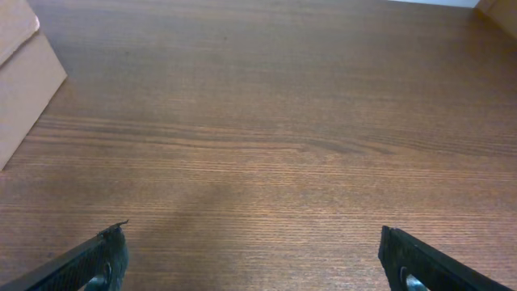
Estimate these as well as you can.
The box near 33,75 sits 0.287 m from the gripper's fingertips.
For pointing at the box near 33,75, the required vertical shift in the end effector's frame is up.
